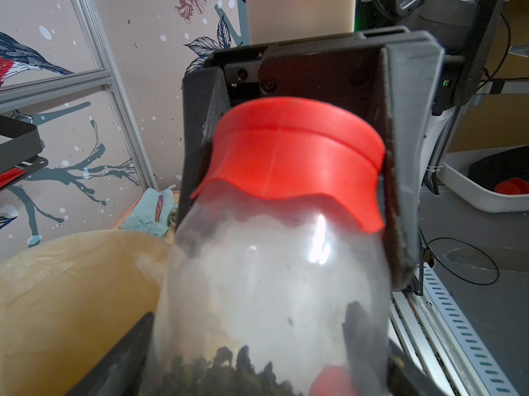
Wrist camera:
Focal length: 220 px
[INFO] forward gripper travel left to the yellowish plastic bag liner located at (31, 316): 9.5 cm
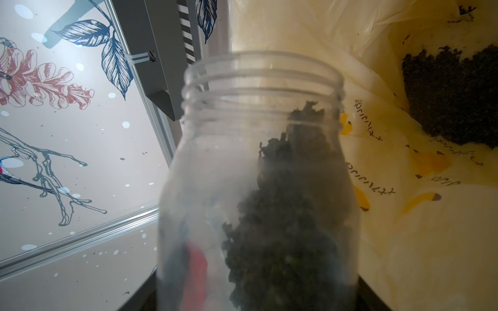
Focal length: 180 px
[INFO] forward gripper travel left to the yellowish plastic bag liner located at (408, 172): 11.7 cm
